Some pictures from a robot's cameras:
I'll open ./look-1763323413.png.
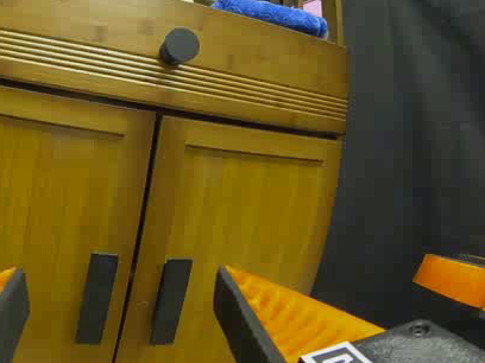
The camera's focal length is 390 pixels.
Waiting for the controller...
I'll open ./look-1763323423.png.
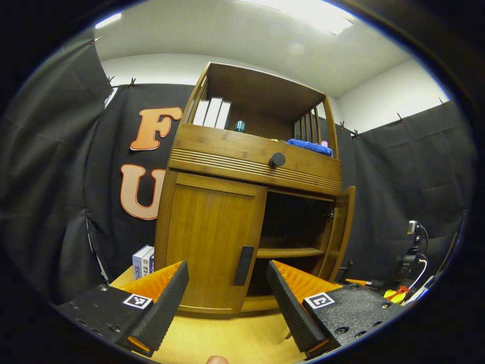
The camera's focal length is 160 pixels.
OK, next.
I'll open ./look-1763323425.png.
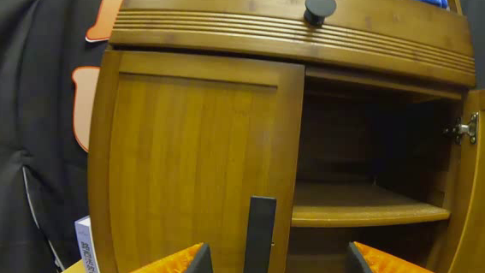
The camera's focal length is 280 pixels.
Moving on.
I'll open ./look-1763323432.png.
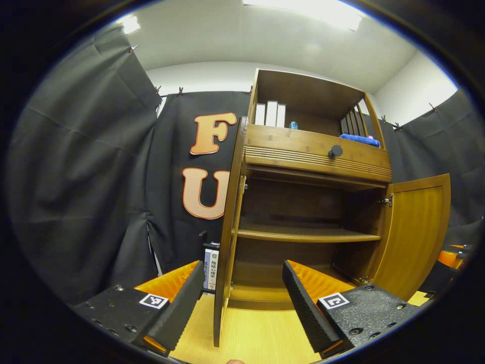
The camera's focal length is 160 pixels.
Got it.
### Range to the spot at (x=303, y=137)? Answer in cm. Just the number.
46.5

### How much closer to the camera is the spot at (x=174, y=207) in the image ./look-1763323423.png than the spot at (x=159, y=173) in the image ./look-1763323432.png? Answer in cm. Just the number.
53.2

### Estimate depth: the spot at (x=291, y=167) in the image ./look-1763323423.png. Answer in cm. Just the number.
45.2

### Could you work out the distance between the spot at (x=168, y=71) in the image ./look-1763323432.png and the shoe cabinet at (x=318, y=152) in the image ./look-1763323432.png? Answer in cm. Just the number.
218.7

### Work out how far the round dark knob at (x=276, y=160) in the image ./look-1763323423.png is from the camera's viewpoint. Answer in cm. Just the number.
40.7

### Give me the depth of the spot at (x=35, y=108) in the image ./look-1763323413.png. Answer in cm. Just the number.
33.3

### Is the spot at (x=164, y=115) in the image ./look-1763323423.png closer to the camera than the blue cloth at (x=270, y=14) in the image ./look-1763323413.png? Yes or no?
no

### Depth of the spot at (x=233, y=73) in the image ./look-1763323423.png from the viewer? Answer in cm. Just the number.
59.9

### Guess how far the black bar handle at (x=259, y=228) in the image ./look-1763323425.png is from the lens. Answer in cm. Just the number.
29.6

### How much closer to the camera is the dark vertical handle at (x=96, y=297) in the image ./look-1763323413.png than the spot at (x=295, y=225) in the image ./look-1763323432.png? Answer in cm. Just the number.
39.3

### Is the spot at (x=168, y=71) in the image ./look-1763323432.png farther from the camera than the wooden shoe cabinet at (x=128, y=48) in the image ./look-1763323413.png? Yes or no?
yes

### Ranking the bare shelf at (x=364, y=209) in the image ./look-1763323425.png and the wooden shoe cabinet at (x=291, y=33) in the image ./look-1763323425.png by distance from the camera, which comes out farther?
bare shelf

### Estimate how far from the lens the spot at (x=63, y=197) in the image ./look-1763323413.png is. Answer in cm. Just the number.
36.7

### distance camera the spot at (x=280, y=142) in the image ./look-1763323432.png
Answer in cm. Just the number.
46.5

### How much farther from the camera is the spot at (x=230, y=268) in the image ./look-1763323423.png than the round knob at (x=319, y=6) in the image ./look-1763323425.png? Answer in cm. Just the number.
10.3

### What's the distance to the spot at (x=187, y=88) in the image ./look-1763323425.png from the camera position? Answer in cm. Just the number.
32.4

